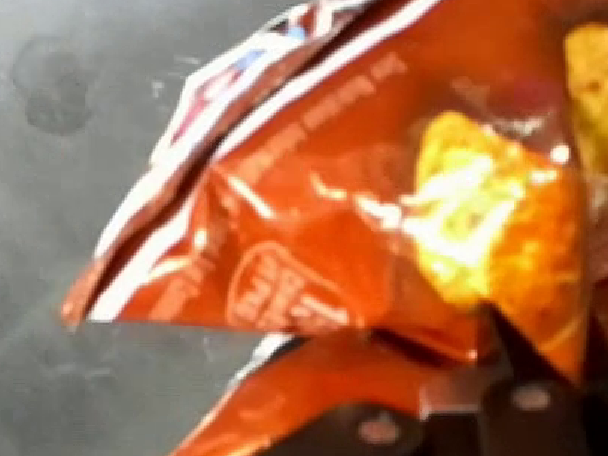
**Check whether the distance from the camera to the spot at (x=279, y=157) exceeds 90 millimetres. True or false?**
True.

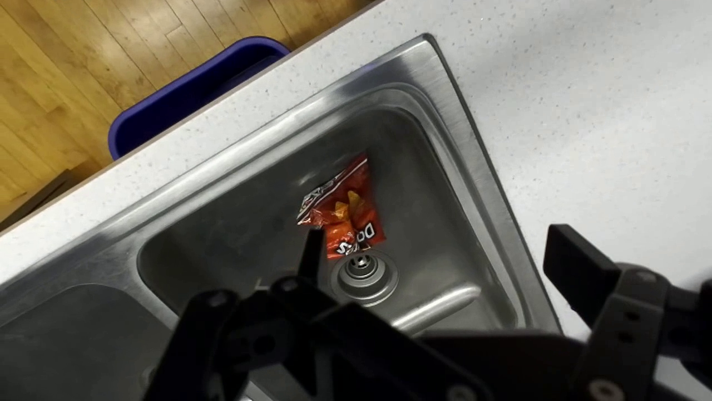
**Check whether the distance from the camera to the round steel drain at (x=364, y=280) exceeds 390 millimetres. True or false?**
True.

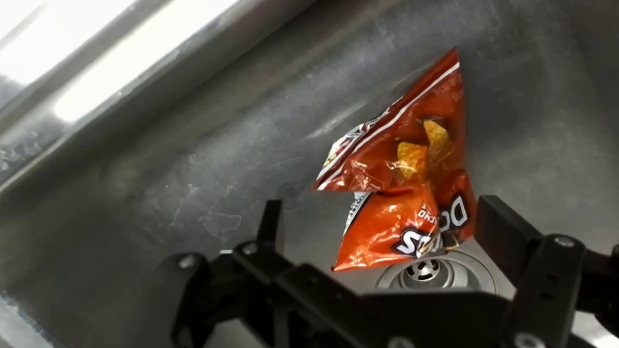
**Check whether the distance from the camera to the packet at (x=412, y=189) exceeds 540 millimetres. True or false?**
False.

